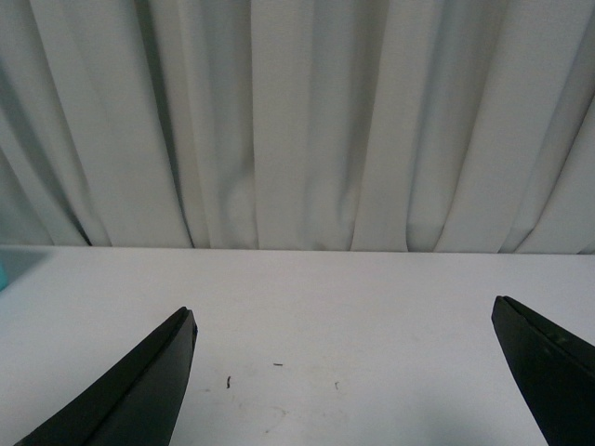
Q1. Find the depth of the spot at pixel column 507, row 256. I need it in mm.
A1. 577 millimeters

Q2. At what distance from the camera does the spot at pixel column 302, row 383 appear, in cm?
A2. 38.6 centimeters

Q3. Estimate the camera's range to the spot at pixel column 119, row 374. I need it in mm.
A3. 73 millimeters

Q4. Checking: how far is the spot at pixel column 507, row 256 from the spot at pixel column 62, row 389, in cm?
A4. 61.9 centimeters

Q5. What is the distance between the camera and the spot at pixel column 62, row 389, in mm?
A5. 384 millimeters

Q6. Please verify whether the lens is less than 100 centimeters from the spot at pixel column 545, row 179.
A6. yes

